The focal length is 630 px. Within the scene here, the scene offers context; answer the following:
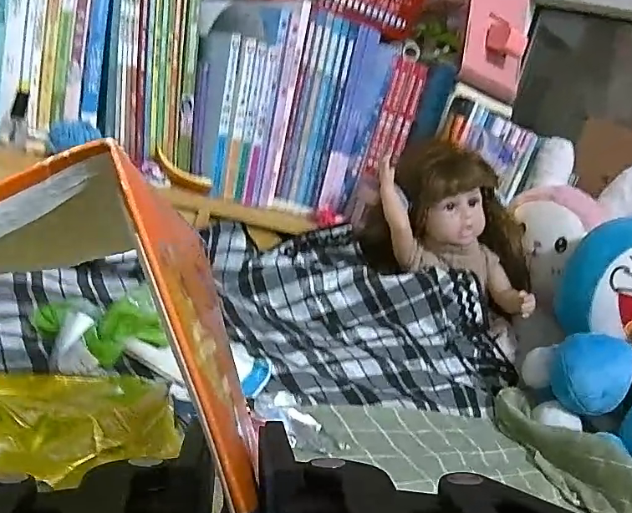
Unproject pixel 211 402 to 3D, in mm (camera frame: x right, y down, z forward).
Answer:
(-18, 26, 108)

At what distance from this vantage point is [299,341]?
570 millimetres

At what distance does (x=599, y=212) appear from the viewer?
0.672m

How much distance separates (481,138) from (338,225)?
0.210 meters

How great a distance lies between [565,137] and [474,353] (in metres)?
0.421

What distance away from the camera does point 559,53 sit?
89.8 cm

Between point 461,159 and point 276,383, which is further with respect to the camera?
point 461,159

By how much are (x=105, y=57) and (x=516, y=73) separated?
0.523 metres

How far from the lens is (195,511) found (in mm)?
93

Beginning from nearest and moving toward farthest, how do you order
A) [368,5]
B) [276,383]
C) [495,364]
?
1. [276,383]
2. [495,364]
3. [368,5]

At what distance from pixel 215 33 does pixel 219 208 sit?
0.186 metres

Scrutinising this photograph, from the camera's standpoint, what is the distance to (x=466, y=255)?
0.670 meters

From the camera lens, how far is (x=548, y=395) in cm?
54.4

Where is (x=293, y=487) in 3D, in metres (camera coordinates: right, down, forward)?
(-0.003, 0.039, 0.102)

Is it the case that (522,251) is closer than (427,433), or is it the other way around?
(427,433)

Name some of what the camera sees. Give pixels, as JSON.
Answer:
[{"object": "orange cardboard box", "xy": [196, 317]}]

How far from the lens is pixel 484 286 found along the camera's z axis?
0.673 meters

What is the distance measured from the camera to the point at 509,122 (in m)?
0.748
